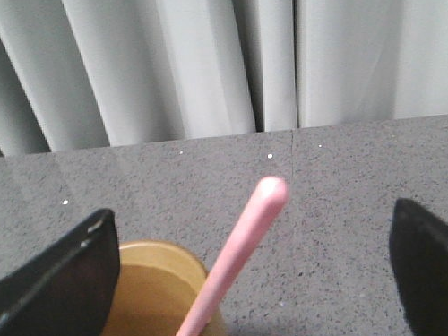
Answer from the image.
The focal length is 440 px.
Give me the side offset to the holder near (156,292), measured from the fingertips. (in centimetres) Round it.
5 cm left

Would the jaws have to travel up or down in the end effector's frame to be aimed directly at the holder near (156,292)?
down

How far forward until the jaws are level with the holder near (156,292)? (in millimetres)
82 mm

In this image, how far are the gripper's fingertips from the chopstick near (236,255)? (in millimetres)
23 mm

